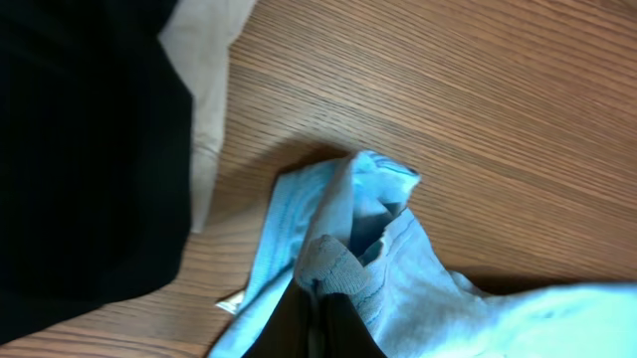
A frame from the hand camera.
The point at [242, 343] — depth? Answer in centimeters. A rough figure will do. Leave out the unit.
25
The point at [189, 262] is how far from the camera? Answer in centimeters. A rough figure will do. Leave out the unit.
24
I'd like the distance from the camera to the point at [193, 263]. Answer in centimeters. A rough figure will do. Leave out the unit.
24
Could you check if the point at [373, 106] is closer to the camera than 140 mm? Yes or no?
No.
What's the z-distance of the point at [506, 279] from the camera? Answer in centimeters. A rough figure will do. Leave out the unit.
31
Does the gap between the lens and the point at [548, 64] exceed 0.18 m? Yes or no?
Yes.
